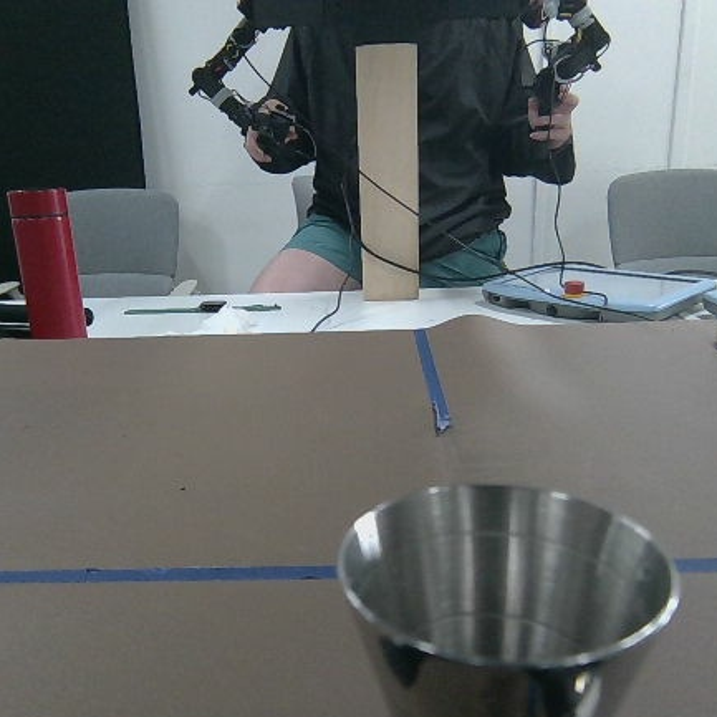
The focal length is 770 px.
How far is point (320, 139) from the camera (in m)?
1.581
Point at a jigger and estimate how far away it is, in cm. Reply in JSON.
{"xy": [510, 605], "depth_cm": 13.6}
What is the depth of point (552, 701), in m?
0.102
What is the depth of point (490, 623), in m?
0.137
